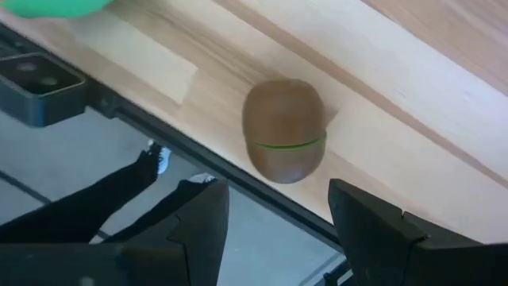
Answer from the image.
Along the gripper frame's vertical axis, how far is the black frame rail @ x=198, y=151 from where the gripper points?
The gripper should go 24 millimeters down.

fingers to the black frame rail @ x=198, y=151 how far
Around 119 millimeters, I'd say.

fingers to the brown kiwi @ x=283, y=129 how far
Around 44 millimeters, I'd say.

